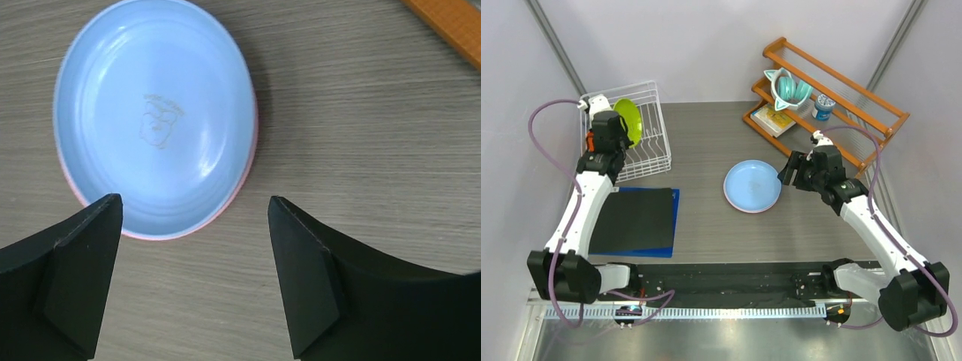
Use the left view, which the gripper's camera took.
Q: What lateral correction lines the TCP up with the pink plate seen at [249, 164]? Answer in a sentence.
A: The sideways correction needed to align the end effector with the pink plate seen at [249, 164] is 1.5 in to the right.
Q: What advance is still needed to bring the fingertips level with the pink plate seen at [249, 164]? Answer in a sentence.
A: The gripper's remaining advance to be level with the pink plate seen at [249, 164] is 3.2 in.
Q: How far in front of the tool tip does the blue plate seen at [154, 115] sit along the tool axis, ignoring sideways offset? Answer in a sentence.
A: The forward distance from the fingertips along the gripper's axis to the blue plate seen at [154, 115] is 5.6 in.
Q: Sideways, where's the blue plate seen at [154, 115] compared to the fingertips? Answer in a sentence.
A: Measured sideways from the fingers, the position of the blue plate seen at [154, 115] is 1.5 in to the left.
